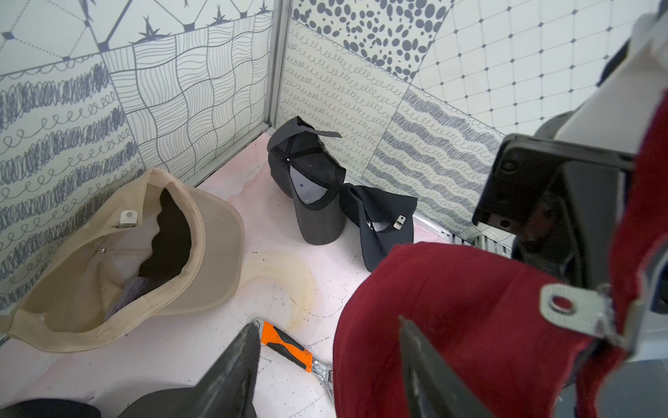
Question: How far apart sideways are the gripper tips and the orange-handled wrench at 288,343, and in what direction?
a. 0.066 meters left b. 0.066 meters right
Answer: a.

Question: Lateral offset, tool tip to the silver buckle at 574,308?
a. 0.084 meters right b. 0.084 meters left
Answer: a.

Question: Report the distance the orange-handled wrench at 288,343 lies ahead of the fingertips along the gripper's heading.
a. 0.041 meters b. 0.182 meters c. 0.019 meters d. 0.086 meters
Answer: b.

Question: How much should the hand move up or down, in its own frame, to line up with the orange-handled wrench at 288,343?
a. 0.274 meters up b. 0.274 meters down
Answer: b.

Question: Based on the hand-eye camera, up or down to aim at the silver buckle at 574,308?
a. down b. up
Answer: b.

